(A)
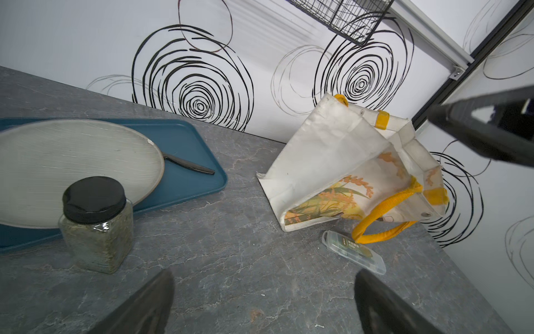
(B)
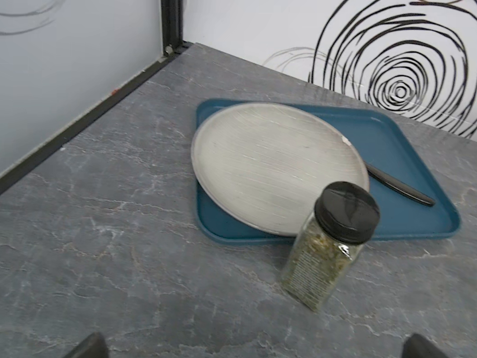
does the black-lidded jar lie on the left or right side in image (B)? right
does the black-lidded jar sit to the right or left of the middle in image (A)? left
